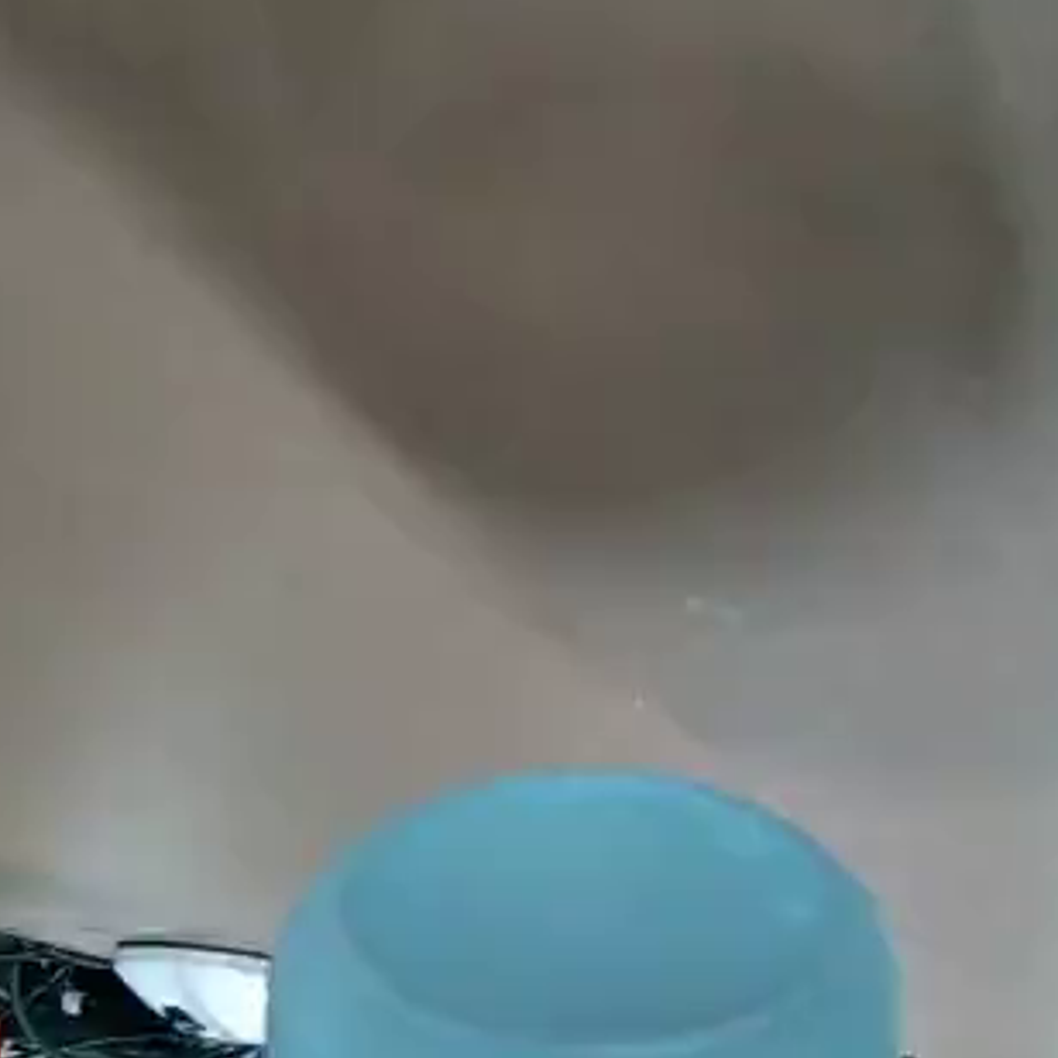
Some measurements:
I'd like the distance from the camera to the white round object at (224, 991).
Depth: 67.1 cm.
